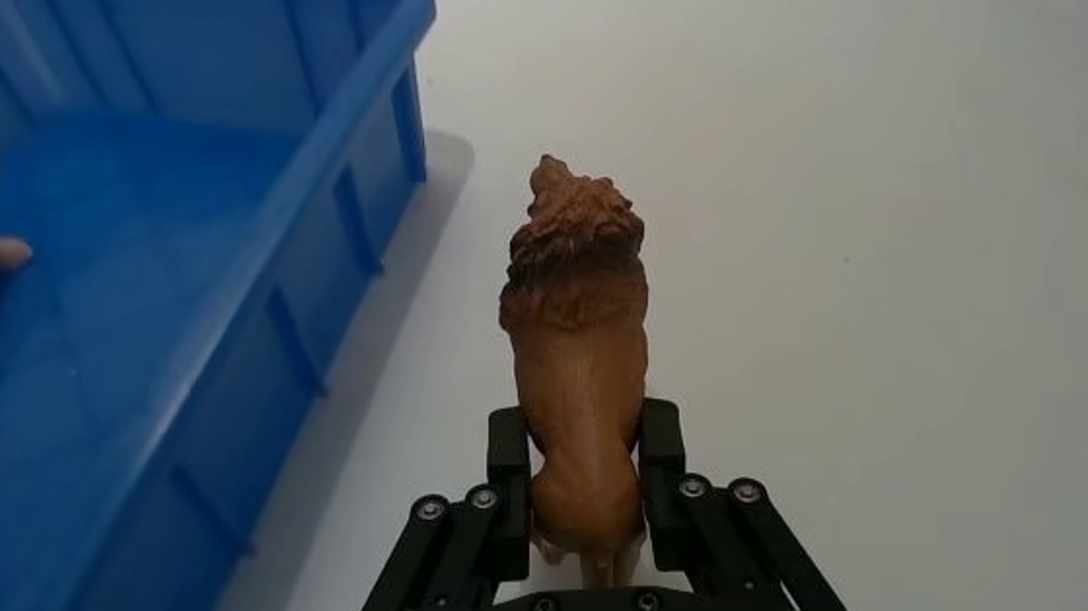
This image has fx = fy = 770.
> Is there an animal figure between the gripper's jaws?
Yes, a lion-like figure.
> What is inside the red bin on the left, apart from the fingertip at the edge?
The bin is blue, and nothing else is visible in it.
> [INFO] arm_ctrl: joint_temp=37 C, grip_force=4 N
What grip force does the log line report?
4 N.
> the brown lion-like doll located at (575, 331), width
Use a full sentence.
The real width of the brown lion-like doll located at (575, 331) is roughly 2.8 cm.
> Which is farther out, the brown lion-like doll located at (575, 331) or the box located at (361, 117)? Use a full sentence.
Measured from the camera, the farther of the brown lion-like doll located at (575, 331) and the box located at (361, 117) is the box.
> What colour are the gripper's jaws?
Black.
